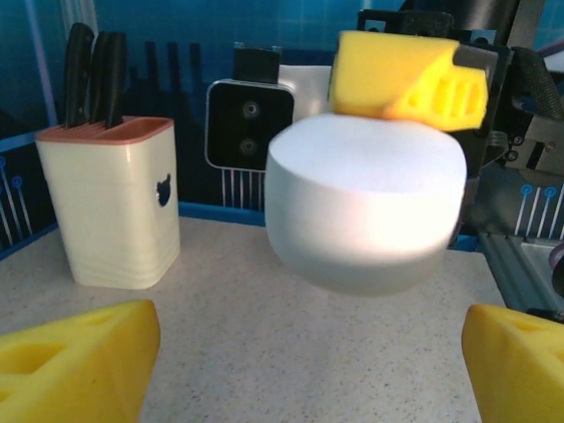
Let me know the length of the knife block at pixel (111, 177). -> 20.5 centimeters
